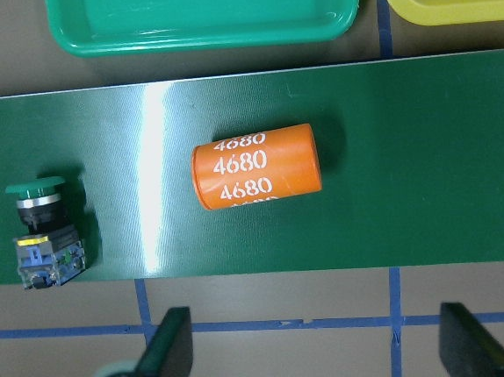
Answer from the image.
I'm curious how wide the orange cylinder near (266, 166) is.
A: 44 mm B: 80 mm
A: 44 mm
Tell me how long the orange cylinder near (266, 166) is, end to end.
A: 57 mm B: 83 mm
B: 83 mm
